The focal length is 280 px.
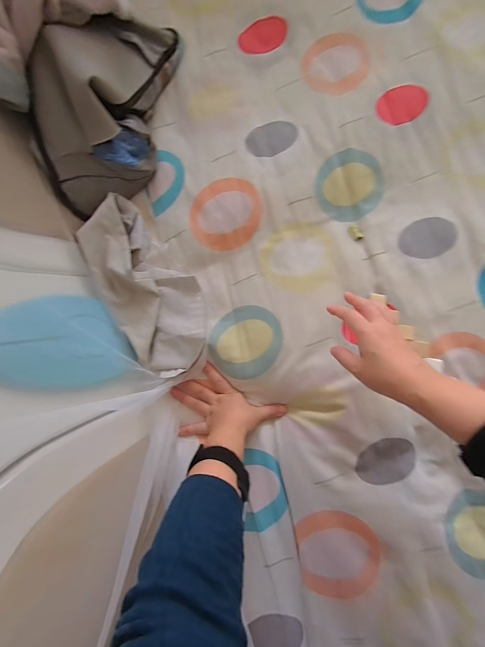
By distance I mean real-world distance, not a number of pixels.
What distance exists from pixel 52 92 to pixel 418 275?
2.018ft

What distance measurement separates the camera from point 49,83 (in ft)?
1.313

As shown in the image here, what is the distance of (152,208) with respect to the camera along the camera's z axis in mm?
493

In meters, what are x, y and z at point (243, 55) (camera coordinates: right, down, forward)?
(0.001, -0.492, 0.518)

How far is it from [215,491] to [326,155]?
20.60 inches

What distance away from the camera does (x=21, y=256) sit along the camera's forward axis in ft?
1.222

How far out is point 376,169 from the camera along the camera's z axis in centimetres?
48.3

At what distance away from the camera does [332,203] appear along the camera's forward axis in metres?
0.484

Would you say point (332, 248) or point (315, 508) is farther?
point (332, 248)

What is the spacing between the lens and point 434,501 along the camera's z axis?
1.332ft

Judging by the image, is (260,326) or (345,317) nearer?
(345,317)

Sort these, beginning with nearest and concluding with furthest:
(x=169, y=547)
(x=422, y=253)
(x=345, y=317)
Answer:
(x=169, y=547), (x=345, y=317), (x=422, y=253)

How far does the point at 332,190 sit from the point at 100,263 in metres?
0.405

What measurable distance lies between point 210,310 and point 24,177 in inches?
12.87

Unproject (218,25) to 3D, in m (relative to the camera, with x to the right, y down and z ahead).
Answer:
(-0.045, -0.548, 0.518)

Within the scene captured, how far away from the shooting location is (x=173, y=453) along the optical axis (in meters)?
0.441

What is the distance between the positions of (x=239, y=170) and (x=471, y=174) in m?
0.391

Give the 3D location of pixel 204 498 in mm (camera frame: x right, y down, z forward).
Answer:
(-36, 165, 266)

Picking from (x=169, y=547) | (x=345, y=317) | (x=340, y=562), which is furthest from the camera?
(x=340, y=562)

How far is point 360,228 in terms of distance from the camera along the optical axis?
47.4cm

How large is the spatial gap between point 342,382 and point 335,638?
13.87 inches

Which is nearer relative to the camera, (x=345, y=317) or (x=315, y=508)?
(x=345, y=317)

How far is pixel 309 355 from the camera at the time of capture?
43.5 centimetres
